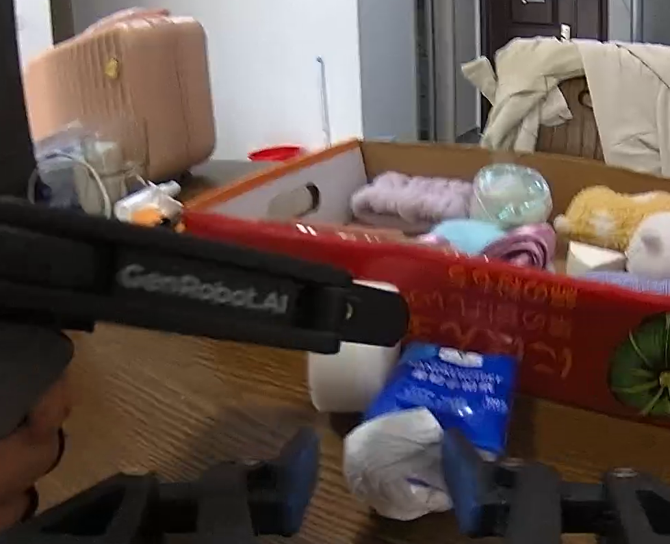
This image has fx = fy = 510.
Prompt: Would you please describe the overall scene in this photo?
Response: A gripper with dark fingers is positioned over a wooden surface, near a crumpled white item and a blue packet. Behind them is an open red cardboard box holding soft, colorful items. A suitcase stands at the left, and light-colored fabric is draped in the background at the right.

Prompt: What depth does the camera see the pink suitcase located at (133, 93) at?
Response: The pink suitcase located at (133, 93) sits about 58.0cm away.

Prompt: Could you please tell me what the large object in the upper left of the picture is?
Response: It is a pink suitcase with a ridged shell.

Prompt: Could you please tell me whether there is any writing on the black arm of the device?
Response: Yes, there is.

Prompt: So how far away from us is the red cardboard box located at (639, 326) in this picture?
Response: That's 18.3cm.

